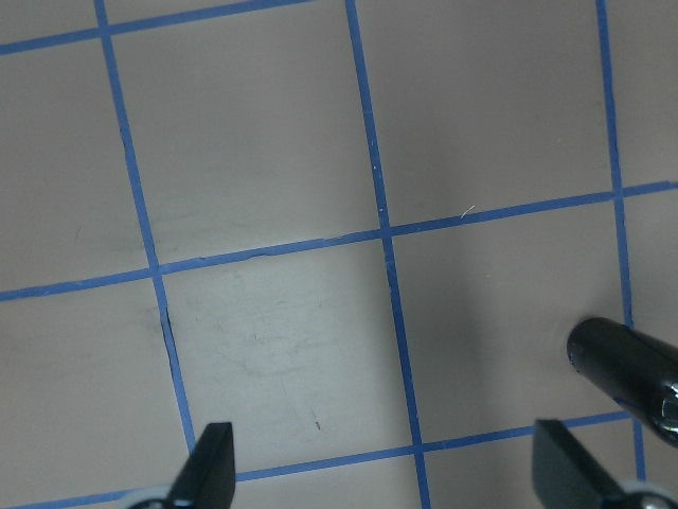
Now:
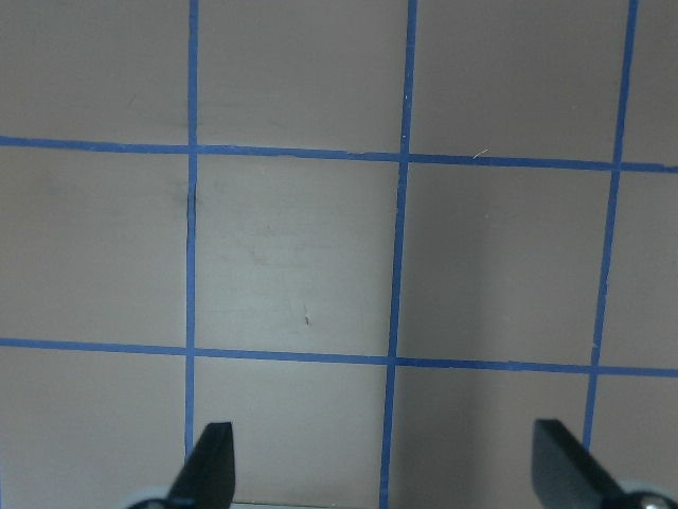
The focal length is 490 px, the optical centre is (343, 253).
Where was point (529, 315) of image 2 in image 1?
[555, 370]
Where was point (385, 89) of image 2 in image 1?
[349, 164]
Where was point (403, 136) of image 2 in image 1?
[379, 209]
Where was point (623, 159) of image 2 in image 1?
[623, 184]
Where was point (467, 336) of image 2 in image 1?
[494, 406]
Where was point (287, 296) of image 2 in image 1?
[291, 404]
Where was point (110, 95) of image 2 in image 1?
[54, 232]
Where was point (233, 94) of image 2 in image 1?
[186, 204]
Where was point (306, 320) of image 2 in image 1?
[317, 425]
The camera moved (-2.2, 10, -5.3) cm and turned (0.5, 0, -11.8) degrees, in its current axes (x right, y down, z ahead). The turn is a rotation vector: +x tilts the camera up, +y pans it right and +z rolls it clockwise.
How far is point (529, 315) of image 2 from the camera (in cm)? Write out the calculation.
Same point in image 1: (555, 370)
Lens distortion: small
With the camera's turn undone = (555, 370) rotated by (-0.5, 0, 11.8) degrees = (527, 416)
Parallax in y = 416 - 315 = 101 px
Pixels from centre = 416 - 253 = 163 px
Depth = (focal length * move down - pixels from centre * move ahead) / parallax = (490 * 10 - 163 * (-5.3)) / 101 = (4900 - (-863.9)) / 101 = 5763.9 / 101 = 57.1 cm
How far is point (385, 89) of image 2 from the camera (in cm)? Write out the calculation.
Same point in image 1: (349, 164)
Lens distortion: small
With the camera's turn undone = (349, 164) rotated by (-0.5, 0, 11.8) degrees = (367, 171)
Parallax in y = 171 - 89 = 82 px
Pixels from centre = 171 - 253 = -82 px
Depth = (focal length * move down - pixels from centre * move ahead) / parallax = (490 * 10 - (-82) * (-5.3)) / 82 = (4900 - 434.6) / 82 = 4465.4 / 82 = 54.5 cm
